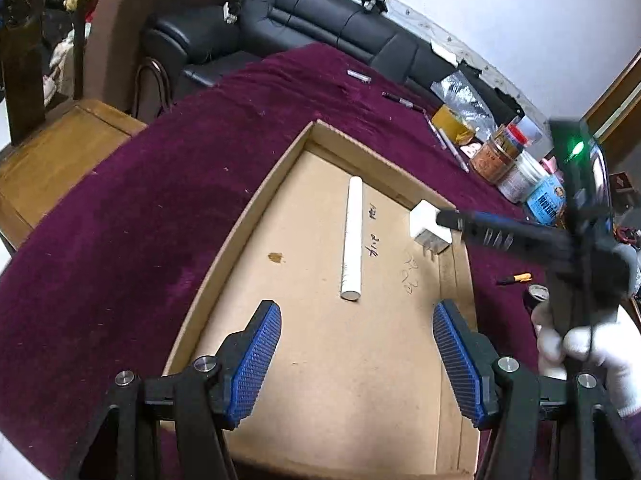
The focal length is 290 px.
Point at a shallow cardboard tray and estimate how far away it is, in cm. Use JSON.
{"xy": [257, 203], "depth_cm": 20.4}
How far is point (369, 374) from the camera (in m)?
0.195
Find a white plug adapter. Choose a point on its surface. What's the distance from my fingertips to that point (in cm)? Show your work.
Where the fingertips would meet: pixel (353, 308), depth ≈ 13.1 cm
White plug adapter: pixel (426, 218), depth ≈ 31.7 cm
Forward = object depth - fingertip depth = 31.7 - 13.1 = 18.6 cm
Right of the fingertips ≈ 8.0 cm
Down from the fingertips ≈ -4.9 cm
Straight-line distance = √(forward² + right² + down²) = √(18.6² + 8.0² + (-4.9)²) = 20.8 cm
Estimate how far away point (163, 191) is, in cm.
18.9
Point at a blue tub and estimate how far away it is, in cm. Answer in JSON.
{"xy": [546, 199], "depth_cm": 56.3}
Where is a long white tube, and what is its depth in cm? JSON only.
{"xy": [353, 237], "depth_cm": 26.1}
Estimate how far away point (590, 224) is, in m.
0.134
